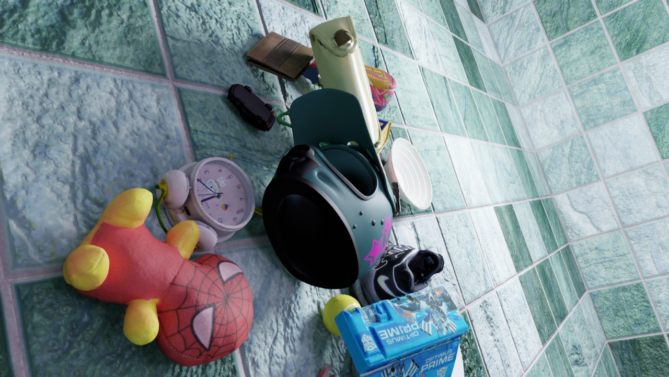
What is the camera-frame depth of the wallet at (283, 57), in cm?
88.3
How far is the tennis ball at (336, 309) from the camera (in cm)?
77.3
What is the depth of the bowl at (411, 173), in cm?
112.3
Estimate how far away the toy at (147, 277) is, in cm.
53.0
